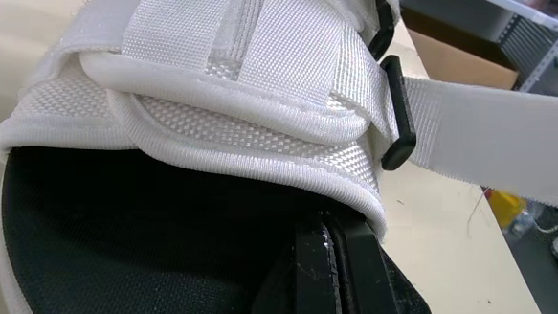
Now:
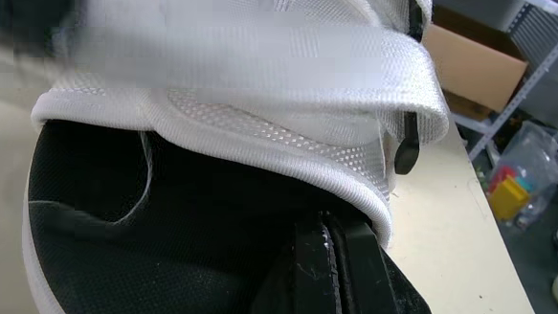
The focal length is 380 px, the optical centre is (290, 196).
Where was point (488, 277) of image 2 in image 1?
[494, 282]
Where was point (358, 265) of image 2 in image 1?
on the gripper
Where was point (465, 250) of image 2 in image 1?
[470, 255]
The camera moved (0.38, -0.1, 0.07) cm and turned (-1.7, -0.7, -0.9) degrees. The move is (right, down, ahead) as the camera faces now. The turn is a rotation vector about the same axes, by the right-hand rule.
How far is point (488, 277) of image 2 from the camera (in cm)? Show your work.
Match in image 1: (494, 282)
Lens distortion: small
With the camera's turn undone = (494, 282) rotated by (1.7, 0.7, 0.9) degrees = (497, 274)
Shift in x = 497 - 488 = 9 px, too small to triangulate
Depth by eye ≈ 14.8 cm
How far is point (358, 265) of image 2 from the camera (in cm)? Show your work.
Match in image 1: it moves with the camera, so can't triangulate
Depth by eye ≈ 6.8 cm
